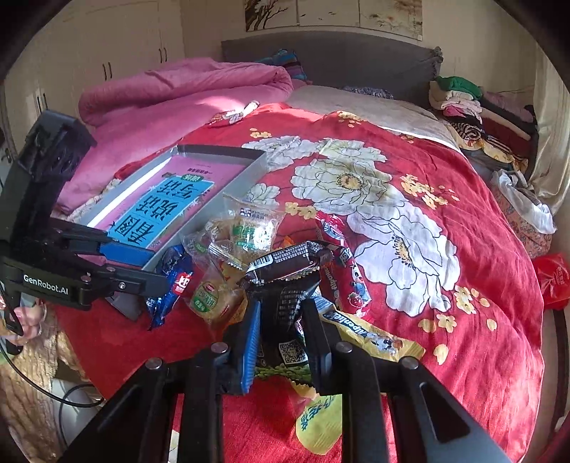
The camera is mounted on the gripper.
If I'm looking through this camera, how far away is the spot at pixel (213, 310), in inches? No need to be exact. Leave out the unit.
6
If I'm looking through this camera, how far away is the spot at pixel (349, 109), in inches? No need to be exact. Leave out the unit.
30
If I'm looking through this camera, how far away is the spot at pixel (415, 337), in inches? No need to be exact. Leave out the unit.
6
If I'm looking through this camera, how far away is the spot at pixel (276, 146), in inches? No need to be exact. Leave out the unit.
16
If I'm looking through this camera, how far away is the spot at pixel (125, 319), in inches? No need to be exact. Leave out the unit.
7
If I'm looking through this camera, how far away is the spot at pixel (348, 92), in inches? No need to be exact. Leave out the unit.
50
